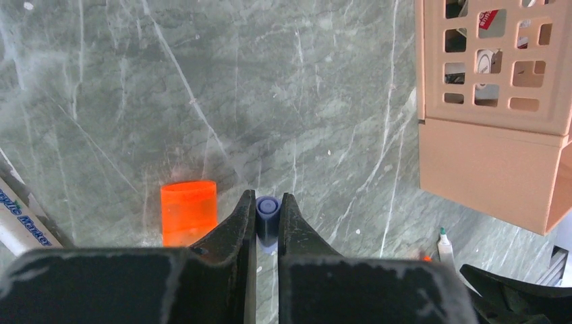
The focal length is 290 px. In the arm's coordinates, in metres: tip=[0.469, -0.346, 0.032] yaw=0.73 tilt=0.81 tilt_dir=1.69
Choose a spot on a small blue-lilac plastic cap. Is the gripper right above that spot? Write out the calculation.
Small blue-lilac plastic cap: at (268, 215)
Going straight down, the gripper lands at: (254, 185)
Gap right in the image ≈ -0.016 m (measured in the arm's xy plane; from this camera angle, the point appears right of the landing spot)
Gap up in the image ≈ 0.005 m (measured in the arm's xy plane; from this camera angle, the point appears below the landing spot)
Image right, in the arm's axes = (cos(yaw), sin(yaw)) = (cos(0.73), sin(0.73)) = (0.745, 0.667)
Image up, in the arm's axes = (-sin(yaw), cos(yaw)) = (-0.667, 0.745)
Move = gap right * image right + gap up * image up = -0.016 * (0.745, 0.667) + 0.005 * (-0.667, 0.745) = (-0.015, -0.007) m
New position = tip + move = (0.469, -0.346) + (-0.015, -0.007) = (0.454, -0.353) m
Distance to move = sqrt((-0.015)^2 + (-0.007)^2) = 0.017 m
Lined up (within 0.02 m)? 0.017 < 0.02, so yes
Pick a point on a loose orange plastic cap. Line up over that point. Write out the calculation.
Loose orange plastic cap: at (189, 211)
Going straight down, the gripper lands at: (254, 185)
Gap right in the image ≈ -0.040 m
Gap up in the image ≈ -0.002 m
Image right, in the arm's axes = (cos(yaw), sin(yaw)) = (cos(0.73), sin(0.73)) = (0.745, 0.667)
Image up, in the arm's axes = (-sin(yaw), cos(yaw)) = (-0.667, 0.745)
Move = gap right * image right + gap up * image up = -0.040 * (0.745, 0.667) + (-0.002) * (-0.667, 0.745) = (-0.028, -0.028) m
New position = tip + move = (0.469, -0.346) + (-0.028, -0.028) = (0.441, -0.374) m
Distance to move = sqrt((-0.028)^2 + (-0.028)^2) = 0.040 m
Lined up to begin with (within 0.02 m)? 0.040 >= 0.02, so no
